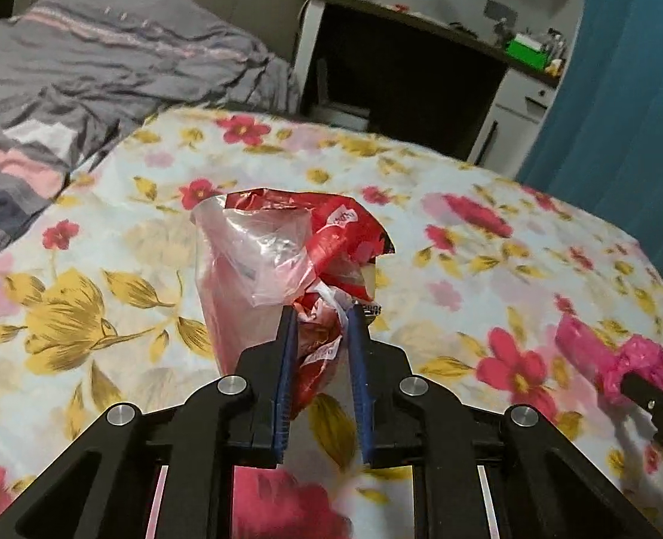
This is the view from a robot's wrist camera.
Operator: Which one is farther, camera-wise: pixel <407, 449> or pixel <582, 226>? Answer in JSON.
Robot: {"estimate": "pixel <582, 226>"}
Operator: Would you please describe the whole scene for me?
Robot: A black two-fingered gripper is holding a crumpled red and clear wrapper above a surface covered in a flowery print. Grey bedding lies to the left, and a desk with a dark opening stands in the background. A blue curtain hangs on the right, with a crumpled bright pink item below it.
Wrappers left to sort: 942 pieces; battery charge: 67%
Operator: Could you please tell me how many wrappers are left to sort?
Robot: 942 pieces
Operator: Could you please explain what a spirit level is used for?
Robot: A spirit level is used to check whether a surface is perfectly horizontal or vertical.
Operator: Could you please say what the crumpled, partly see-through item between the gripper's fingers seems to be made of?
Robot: It seems to be made of thin plastic film.
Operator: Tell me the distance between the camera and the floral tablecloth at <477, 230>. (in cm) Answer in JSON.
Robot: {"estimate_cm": 35.3}
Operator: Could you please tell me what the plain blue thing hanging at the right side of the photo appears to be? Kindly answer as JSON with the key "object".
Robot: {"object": "curtain"}
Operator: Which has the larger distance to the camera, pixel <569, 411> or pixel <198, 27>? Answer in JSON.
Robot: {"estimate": "pixel <198, 27>"}
